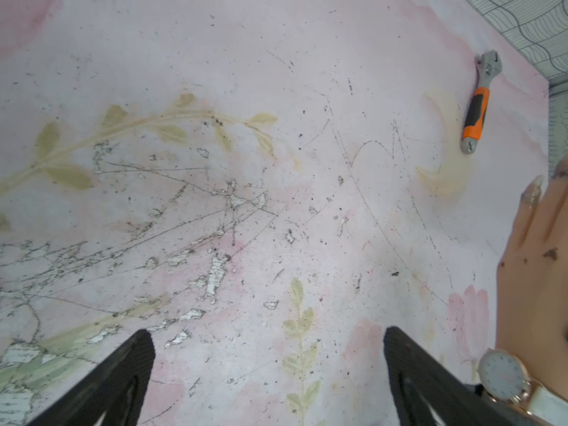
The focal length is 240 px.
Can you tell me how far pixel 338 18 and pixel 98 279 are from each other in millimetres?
349

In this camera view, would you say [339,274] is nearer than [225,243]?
No

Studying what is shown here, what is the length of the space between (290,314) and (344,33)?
0.31 meters

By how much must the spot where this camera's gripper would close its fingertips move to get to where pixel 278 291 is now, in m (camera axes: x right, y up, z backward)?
(0.000, -0.021, -0.133)

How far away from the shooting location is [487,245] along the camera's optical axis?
0.40 meters

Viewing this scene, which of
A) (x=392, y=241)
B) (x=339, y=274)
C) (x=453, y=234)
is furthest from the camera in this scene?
(x=453, y=234)

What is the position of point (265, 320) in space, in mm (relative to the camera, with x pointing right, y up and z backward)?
(-18, -92, -221)

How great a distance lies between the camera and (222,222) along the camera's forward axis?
20.8 centimetres

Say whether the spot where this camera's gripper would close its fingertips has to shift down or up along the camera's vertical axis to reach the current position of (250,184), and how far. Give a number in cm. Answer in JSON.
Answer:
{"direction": "up", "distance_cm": 7.4}

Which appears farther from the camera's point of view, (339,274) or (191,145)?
(339,274)

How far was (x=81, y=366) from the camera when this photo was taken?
15.7 centimetres

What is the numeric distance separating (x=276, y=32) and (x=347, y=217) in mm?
198

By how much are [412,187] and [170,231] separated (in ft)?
0.98

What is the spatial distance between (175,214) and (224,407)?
156 millimetres

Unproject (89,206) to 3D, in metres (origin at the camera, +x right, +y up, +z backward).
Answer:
(-0.141, 0.004, -0.163)

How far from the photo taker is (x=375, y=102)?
30.4cm

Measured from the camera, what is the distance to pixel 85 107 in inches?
6.49

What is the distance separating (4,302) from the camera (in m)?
0.14

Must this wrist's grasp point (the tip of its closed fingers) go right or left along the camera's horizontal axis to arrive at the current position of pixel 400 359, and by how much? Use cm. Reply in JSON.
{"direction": "right", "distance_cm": 4.7}

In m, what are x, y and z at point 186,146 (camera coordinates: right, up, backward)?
(-0.083, 0.053, -0.197)

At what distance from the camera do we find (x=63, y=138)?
158 millimetres

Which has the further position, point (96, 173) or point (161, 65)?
point (161, 65)

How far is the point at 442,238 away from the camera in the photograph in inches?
13.69

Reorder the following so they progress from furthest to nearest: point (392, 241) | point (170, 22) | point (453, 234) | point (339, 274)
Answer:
point (453, 234), point (392, 241), point (339, 274), point (170, 22)

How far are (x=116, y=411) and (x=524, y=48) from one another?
2.645ft

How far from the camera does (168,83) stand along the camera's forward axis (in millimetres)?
192

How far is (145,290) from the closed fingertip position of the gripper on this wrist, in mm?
129
